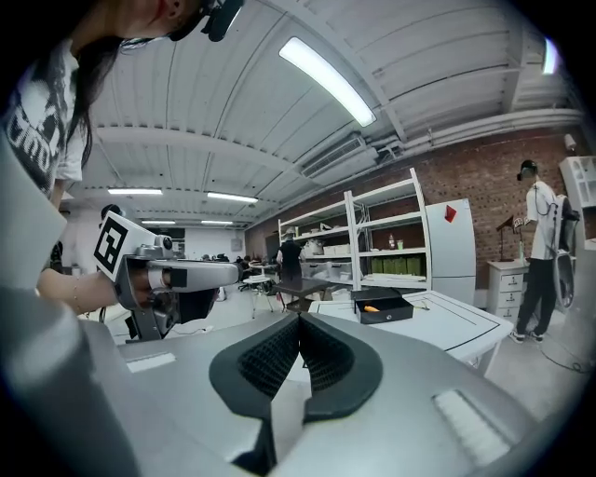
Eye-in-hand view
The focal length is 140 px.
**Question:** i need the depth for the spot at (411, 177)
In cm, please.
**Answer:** The spot at (411, 177) sits about 186.5cm away.

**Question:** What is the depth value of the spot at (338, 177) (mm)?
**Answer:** Looks like 2757mm.

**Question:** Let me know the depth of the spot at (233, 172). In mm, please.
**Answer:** Roughly 2792mm.

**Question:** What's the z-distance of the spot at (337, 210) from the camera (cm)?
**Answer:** Roughly 263.1cm from the viewpoint.

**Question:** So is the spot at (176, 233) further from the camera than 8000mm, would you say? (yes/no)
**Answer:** no

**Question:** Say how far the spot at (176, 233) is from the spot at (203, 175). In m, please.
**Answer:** Roughly 3.932m in a straight line.

